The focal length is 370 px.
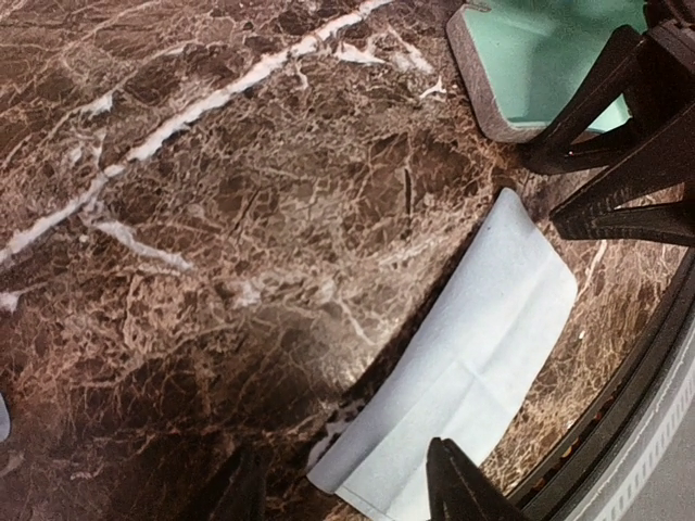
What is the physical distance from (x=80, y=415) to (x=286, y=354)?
0.233ft

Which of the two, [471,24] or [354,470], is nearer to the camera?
[354,470]

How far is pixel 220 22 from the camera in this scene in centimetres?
11.5

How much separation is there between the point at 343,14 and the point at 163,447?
174 mm

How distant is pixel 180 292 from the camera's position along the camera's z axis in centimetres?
10.5

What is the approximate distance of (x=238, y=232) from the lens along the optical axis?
0.113 m

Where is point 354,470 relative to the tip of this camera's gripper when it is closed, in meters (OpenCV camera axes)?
(0.003, 0.017, 0.022)

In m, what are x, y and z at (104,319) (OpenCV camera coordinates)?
(-0.071, 0.017, 0.097)

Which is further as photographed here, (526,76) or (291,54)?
(526,76)

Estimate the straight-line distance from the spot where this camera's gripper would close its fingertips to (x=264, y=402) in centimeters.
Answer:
3.3

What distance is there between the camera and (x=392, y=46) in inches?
5.42

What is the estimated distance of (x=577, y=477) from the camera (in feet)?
0.511

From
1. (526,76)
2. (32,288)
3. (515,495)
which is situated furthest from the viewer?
(526,76)

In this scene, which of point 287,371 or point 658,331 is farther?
point 658,331

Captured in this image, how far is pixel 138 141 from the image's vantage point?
4.10 inches

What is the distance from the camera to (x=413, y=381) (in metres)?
0.123

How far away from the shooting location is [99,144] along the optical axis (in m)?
0.100

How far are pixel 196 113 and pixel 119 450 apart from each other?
0.369ft

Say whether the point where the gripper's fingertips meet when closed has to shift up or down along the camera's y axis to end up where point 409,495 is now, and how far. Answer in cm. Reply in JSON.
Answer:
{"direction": "down", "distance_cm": 3.1}

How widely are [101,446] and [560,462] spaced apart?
0.211 meters

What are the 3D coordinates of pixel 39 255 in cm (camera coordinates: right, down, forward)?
(-9.4, -0.2, 9.1)

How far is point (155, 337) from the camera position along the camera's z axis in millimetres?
102

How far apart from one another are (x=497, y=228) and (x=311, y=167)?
0.077 metres

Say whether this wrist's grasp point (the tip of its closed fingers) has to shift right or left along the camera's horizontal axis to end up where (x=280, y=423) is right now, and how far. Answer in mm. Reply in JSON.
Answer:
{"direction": "left", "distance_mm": 21}

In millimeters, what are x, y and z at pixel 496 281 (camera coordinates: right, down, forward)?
(63, 8, 138)

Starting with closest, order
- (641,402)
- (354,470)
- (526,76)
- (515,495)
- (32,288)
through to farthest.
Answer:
1. (32,288)
2. (354,470)
3. (515,495)
4. (526,76)
5. (641,402)

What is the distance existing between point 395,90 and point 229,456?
0.477ft
